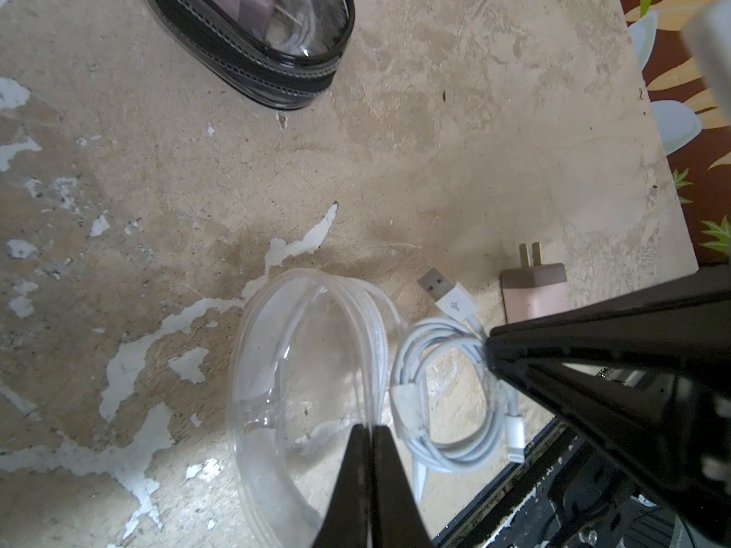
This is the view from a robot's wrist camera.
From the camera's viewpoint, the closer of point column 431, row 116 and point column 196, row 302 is point column 196, row 302.
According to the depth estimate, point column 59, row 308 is 12.8 cm from the camera.
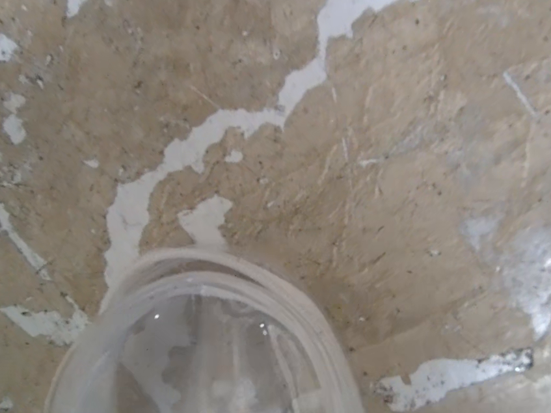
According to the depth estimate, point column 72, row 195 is 14.1 cm from the camera.
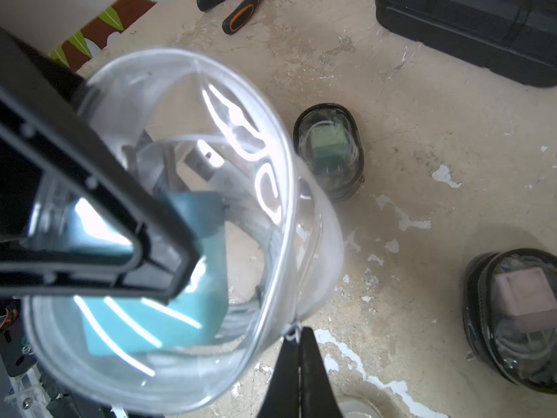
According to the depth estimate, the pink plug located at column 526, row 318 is 17.5 cm from the camera.
